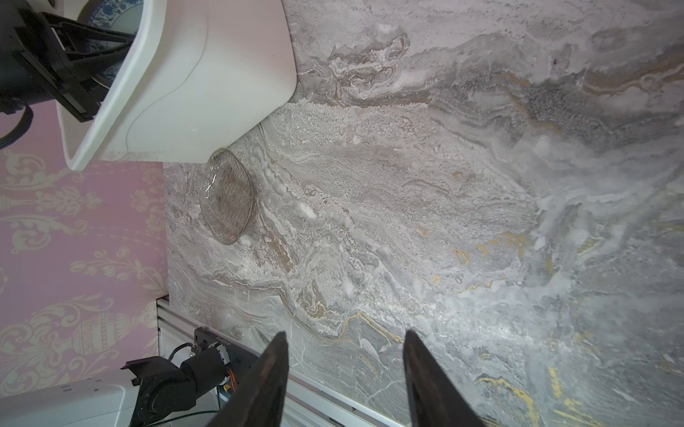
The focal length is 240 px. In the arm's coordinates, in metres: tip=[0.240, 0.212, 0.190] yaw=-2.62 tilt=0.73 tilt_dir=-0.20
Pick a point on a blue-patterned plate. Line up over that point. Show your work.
Blue-patterned plate: at (115, 15)
Going straight down, the gripper lands at: (440, 259)
Error right in the image ≈ -0.324 m
Error up in the image ≈ 0.258 m
Image right, in the arm's axes = (cos(yaw), sin(yaw)) = (cos(-2.62), sin(-2.62)) = (-0.867, -0.498)
Image up, in the arm's axes = (-sin(yaw), cos(yaw)) = (0.498, -0.867)
Move = error right * image right + error up * image up = -0.324 * (-0.867, -0.498) + 0.258 * (0.498, -0.867) = (0.409, -0.062) m
Target = tip + move = (0.240, 0.212) + (0.409, -0.062) = (0.649, 0.150) m
Length of the move = sqrt(0.409^2 + (-0.062)^2) = 0.414 m
Lined up already (within 0.02 m)? 0.414 >= 0.02, so no
